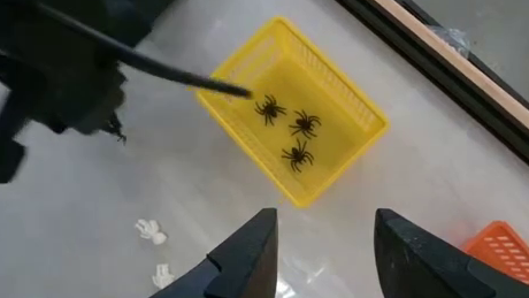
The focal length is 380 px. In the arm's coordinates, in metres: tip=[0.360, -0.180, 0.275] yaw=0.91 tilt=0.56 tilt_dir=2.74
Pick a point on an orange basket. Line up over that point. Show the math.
Orange basket: at (497, 245)
Where the gripper would land: (353, 235)
Error right in the picture ≈ 0.131 m
Error up in the picture ≈ -0.009 m
Picture right, in the arm's axes = (cos(yaw), sin(yaw)) = (cos(0.91), sin(0.91)) = (0.614, 0.790)
Picture up, in the arm's axes = (-sin(yaw), cos(yaw)) = (-0.790, 0.614)
Move = error right × picture right + error up × picture up = 0.131 × (0.614, 0.790) + (-0.009) × (-0.790, 0.614) = (0.088, 0.098) m
Goal = tip + move = (0.360, -0.180) + (0.088, 0.098) = (0.448, -0.082) m
Length of the move = √(0.088² + 0.098²) = 0.132 m
Already lined up (within 0.02 m)? 0.132 ≥ 0.02, so no
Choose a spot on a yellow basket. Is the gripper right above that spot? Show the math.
Yellow basket: at (280, 66)
Where the gripper would land: (353, 235)
Error right in the picture ≈ -0.072 m
Error up in the picture ≈ 0.178 m
Picture right, in the arm's axes = (cos(yaw), sin(yaw)) = (cos(0.91), sin(0.91)) = (0.614, 0.790)
Picture up, in the arm's axes = (-sin(yaw), cos(yaw)) = (-0.790, 0.614)
Move = error right × picture right + error up × picture up = -0.072 × (0.614, 0.790) + 0.178 × (-0.790, 0.614) = (-0.185, 0.052) m
Goal = tip + move = (0.360, -0.180) + (-0.185, 0.052) = (0.175, -0.128) m
Length of the move = √((-0.185)² + 0.052²) = 0.192 m
Lined up (within 0.02 m)? 0.192 ≥ 0.02, so no
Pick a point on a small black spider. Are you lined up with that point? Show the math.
Small black spider: at (269, 111)
Where the gripper would land: (353, 235)
Error right in the picture ≈ -0.084 m
Error up in the picture ≈ 0.129 m
Picture right, in the arm's axes = (cos(yaw), sin(yaw)) = (cos(0.91), sin(0.91)) = (0.614, 0.790)
Picture up, in the arm's axes = (-sin(yaw), cos(yaw)) = (-0.790, 0.614)
Move = error right × picture right + error up × picture up = -0.084 × (0.614, 0.790) + 0.129 × (-0.790, 0.614) = (-0.153, 0.013) m
Goal = tip + move = (0.360, -0.180) + (-0.153, 0.013) = (0.207, -0.167) m
Length of the move = √((-0.153)² + 0.013²) = 0.154 m
Lined up (within 0.02 m)? 0.154 ≥ 0.02, so no
